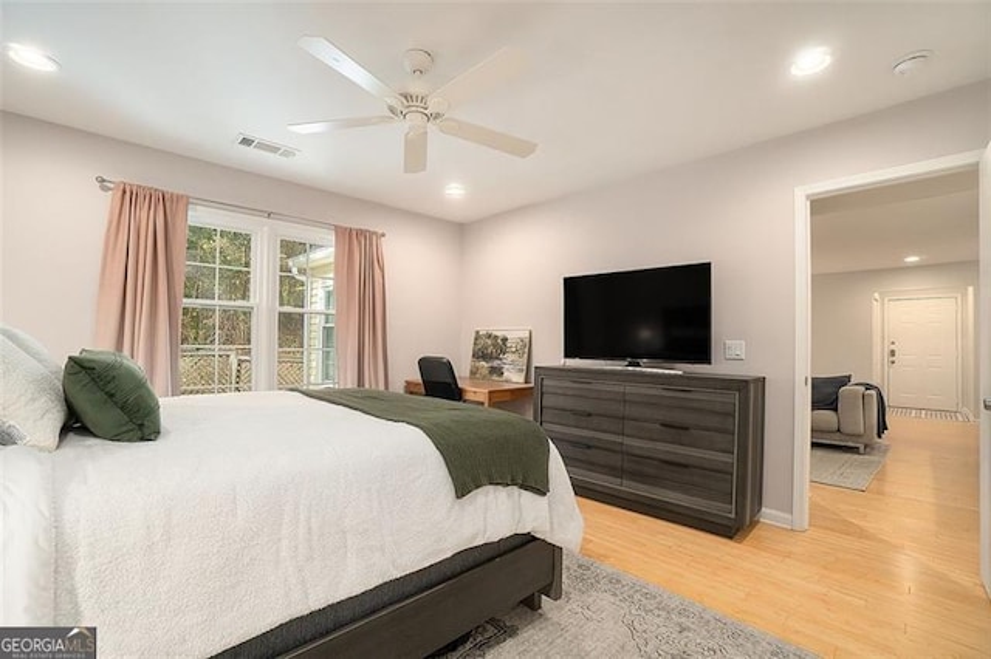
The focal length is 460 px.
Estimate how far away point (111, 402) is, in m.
1.376
